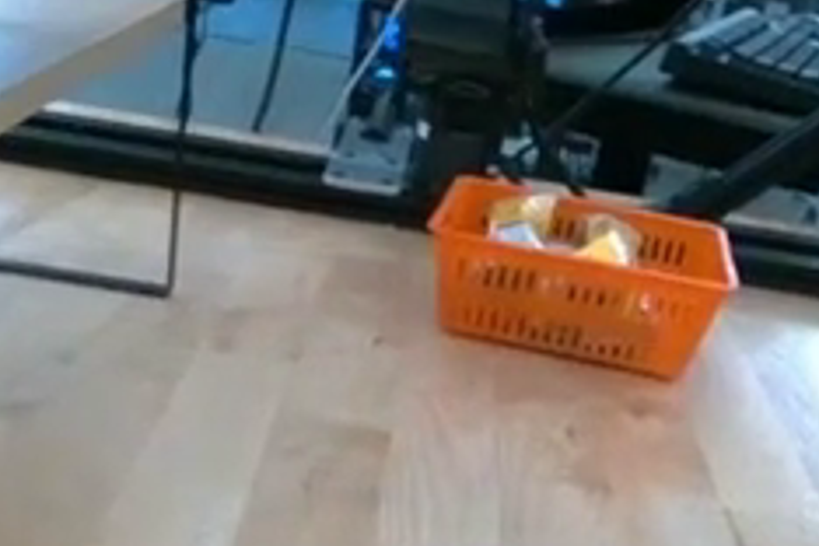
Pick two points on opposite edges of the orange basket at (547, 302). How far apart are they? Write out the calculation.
Real size: about 14.3 cm
Edges: (434, 247), (718, 307)
Size in the image = sqrt((718 - 434)^2 + (307 - 247)^2) = 290 px
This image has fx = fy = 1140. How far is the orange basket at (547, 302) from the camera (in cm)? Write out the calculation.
Distance = focal length * real size / size in the image = 1140 * 14.3 / 290 = 56.2 cm
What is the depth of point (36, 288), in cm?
57.4
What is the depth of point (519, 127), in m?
0.76
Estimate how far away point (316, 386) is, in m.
0.52
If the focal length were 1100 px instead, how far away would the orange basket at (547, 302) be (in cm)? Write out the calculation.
Distance = focal length * real size / size in the image = 1100 * 14.3 / 290 = 54.2 cm
